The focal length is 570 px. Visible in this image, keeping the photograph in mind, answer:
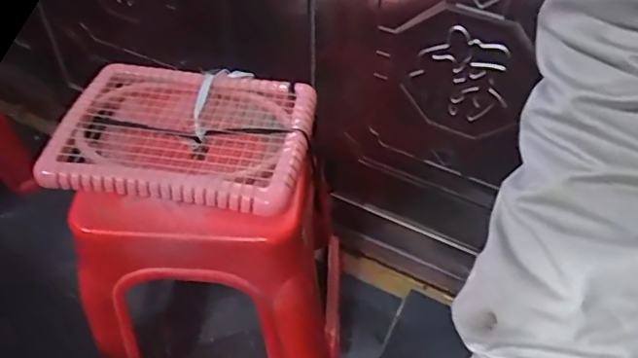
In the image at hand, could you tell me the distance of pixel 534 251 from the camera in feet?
0.90

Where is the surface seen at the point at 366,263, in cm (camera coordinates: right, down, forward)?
(9.4, 16.8, 113.5)

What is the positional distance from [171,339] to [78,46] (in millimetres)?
636

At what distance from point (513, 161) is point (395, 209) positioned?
33.6cm

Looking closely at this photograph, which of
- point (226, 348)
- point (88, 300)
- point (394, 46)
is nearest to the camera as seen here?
point (88, 300)

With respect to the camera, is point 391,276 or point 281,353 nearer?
point 281,353

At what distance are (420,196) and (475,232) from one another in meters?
0.18

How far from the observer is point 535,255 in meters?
0.27

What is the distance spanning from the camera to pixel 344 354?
3.370 feet

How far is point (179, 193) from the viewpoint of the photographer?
2.233 ft

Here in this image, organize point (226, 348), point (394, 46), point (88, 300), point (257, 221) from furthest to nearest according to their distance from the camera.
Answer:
1. point (226, 348)
2. point (394, 46)
3. point (88, 300)
4. point (257, 221)

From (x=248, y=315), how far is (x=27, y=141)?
648 mm

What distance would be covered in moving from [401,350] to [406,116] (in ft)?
1.41

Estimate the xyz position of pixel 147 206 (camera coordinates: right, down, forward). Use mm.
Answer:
(-205, 33, 677)

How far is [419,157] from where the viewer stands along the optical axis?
1.00 metres

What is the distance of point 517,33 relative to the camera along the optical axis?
75.0 centimetres

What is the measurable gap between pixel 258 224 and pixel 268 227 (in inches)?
0.52

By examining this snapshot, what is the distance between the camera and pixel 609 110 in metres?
0.25

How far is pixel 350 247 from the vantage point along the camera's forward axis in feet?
3.74

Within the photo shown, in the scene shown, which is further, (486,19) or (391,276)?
(391,276)

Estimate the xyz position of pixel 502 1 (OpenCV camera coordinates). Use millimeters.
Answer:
(233, -225, 719)

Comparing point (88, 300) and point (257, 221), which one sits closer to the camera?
point (257, 221)

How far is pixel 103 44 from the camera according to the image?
1.18 metres
